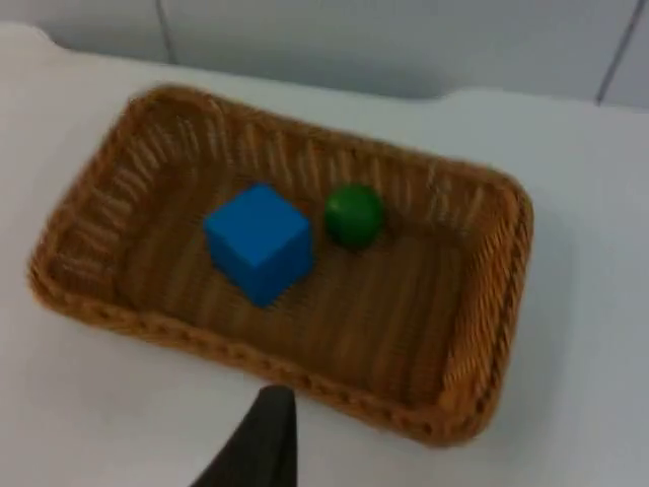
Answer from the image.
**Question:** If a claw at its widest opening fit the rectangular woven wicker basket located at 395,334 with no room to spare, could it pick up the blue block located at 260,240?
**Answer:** yes

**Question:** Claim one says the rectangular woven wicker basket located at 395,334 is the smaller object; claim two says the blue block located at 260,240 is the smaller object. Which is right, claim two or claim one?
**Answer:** claim two

